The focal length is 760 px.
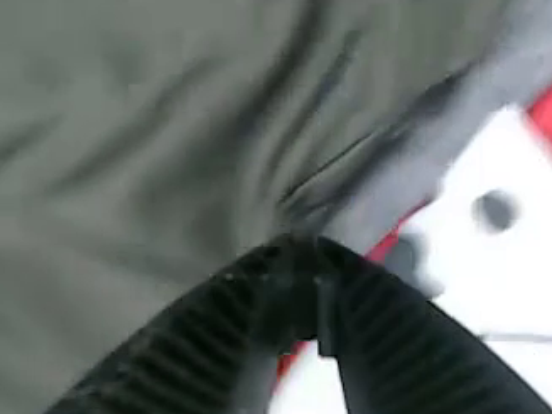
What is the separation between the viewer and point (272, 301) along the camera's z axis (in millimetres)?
118

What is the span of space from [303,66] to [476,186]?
5.1cm

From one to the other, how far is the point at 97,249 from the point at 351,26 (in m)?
0.089

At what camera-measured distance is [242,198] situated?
0.659 feet

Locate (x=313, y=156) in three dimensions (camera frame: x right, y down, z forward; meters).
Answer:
(0.009, -0.013, 0.195)

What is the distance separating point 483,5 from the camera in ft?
0.568

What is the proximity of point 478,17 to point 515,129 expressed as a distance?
0.091ft

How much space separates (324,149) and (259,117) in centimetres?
1.8

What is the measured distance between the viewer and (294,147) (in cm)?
19.4

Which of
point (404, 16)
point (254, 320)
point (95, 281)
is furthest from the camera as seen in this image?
point (95, 281)

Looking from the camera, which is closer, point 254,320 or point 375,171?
point 254,320

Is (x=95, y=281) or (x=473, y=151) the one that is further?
(x=95, y=281)

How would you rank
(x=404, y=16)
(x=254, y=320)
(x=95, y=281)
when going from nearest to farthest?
(x=254, y=320)
(x=404, y=16)
(x=95, y=281)

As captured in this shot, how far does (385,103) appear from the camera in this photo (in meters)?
0.187

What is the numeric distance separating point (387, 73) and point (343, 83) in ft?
0.036

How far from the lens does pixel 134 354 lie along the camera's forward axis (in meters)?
0.106

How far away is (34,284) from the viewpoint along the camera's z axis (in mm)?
215

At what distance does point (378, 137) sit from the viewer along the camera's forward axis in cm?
19.1

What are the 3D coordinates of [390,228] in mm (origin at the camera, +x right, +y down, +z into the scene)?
(30, 6, 200)

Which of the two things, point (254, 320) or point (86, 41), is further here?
point (86, 41)

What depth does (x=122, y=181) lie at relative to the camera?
0.201 meters

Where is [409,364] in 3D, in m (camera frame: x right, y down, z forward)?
(0.018, 0.021, 0.104)

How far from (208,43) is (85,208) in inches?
2.17
